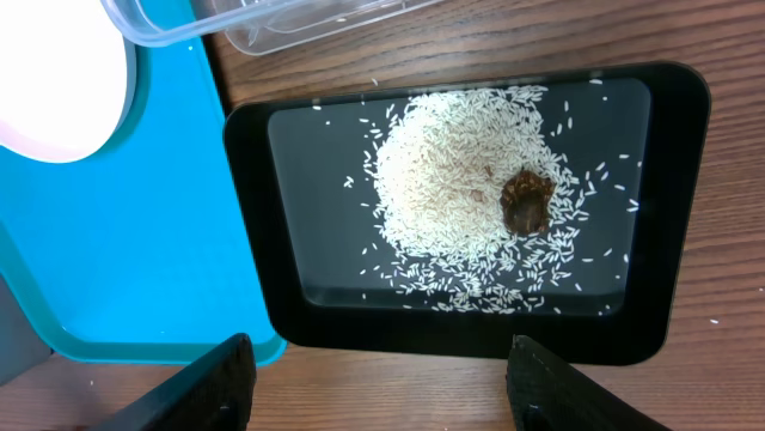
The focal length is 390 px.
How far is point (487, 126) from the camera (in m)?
0.246
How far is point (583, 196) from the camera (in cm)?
25.0
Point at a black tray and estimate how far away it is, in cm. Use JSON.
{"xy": [641, 114], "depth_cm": 22.7}
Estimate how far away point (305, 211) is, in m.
0.301
